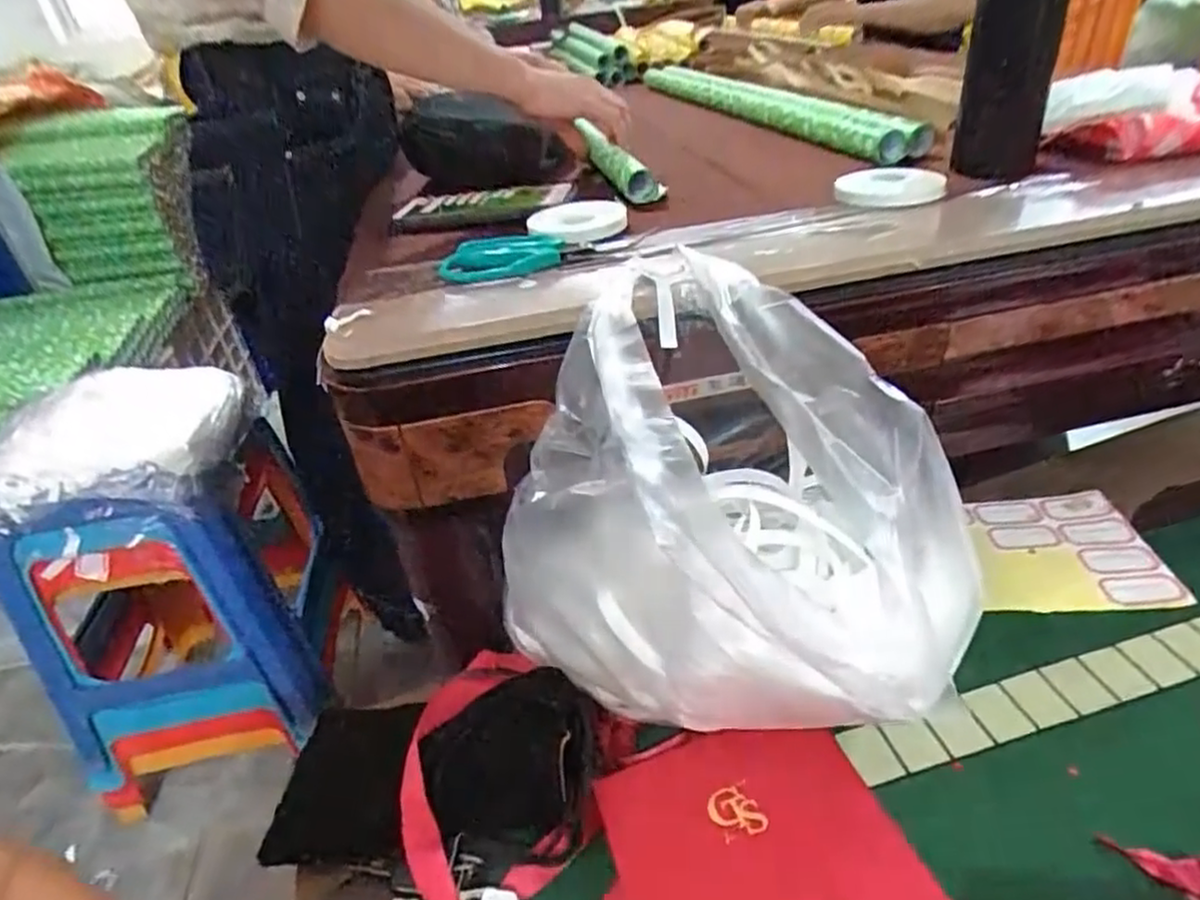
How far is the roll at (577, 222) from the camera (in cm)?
55.7
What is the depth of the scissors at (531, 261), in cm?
52.2
